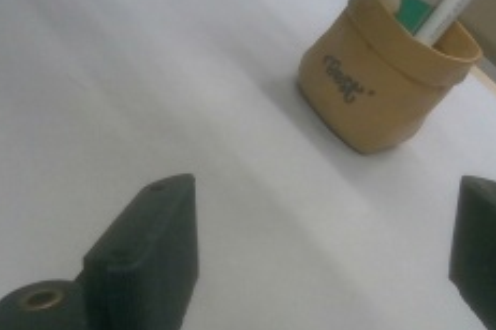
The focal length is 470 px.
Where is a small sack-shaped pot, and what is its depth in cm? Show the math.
Location: (376, 78)
Edge pixels: (334, 24), (431, 109)
Size in pixels = sqrt((431 - 334)**2 + (109 - 24)**2) = 129 px
Actual size ~ 7.3 cm
Depth = focal length * actual size / size in pixels = 470 * 7.3 / 129 = 26.6 cm
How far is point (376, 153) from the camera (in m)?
0.294
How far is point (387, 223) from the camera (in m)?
0.253
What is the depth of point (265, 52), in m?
0.314
